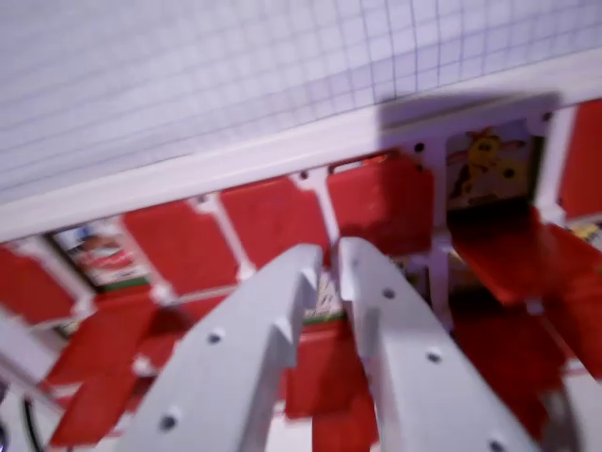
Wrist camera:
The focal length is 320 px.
(1) Camera distance of the white board seen at 235,160? Give it in cm. Number only.
Solution: 8.5
(2) Camera distance of the surface at 349,84? Give it in cm. Number only.
Solution: 7.6
(3) Camera distance of the surface at 584,148? Give it in cm. Number only.
Solution: 8.4
(4) Camera distance of the surface at 109,161? Give it in cm. Number only.
Solution: 8.7
